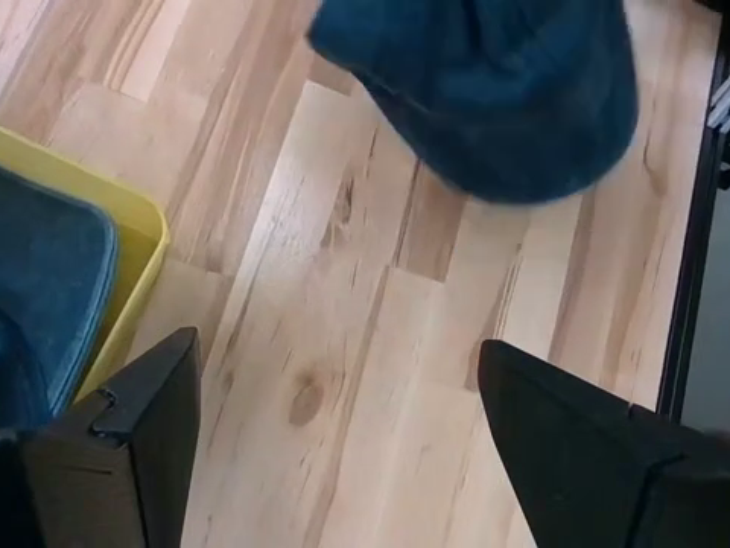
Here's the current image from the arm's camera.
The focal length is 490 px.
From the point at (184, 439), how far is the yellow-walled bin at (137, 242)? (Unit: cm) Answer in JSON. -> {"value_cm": 20}
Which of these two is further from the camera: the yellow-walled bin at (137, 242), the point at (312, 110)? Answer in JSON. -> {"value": "point at (312, 110)"}
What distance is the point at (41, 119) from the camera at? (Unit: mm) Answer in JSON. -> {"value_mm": 282}
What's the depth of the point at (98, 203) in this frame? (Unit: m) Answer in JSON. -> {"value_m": 0.25}
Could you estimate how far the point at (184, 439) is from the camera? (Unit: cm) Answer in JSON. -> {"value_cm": 8}
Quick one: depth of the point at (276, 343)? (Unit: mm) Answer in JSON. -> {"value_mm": 304}
